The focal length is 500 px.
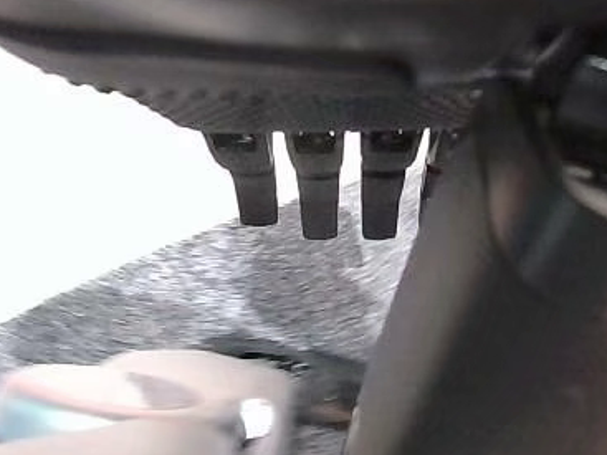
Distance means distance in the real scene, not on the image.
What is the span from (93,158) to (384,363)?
505 millimetres

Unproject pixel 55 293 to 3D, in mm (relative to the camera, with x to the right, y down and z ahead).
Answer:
(-233, 63, 486)

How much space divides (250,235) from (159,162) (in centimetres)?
11.9

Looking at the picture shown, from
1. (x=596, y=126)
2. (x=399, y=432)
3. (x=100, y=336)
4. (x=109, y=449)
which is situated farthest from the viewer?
(x=100, y=336)

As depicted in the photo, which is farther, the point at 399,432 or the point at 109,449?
the point at 109,449

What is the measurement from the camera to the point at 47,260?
49.4cm

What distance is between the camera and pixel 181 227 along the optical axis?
1.692 feet

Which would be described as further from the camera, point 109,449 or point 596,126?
point 109,449

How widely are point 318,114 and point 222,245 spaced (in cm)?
44.7

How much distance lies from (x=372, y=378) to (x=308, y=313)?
429mm

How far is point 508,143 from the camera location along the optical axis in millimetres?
54

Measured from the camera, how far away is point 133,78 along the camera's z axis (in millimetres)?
64

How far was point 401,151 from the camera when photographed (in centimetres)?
14.7

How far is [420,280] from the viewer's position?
0.227ft

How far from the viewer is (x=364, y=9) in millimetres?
50

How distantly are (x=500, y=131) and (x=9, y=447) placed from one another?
149mm

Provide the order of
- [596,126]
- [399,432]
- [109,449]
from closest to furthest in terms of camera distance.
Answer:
1. [596,126]
2. [399,432]
3. [109,449]

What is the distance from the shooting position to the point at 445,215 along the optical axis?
0.07 metres

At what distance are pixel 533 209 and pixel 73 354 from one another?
499mm

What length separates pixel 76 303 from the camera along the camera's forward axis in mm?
486

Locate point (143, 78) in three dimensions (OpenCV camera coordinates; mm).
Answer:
(-19, -18, 64)

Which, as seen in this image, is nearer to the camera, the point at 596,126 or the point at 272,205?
the point at 596,126

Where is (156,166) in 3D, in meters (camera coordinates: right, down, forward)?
(-0.149, -0.062, 0.529)
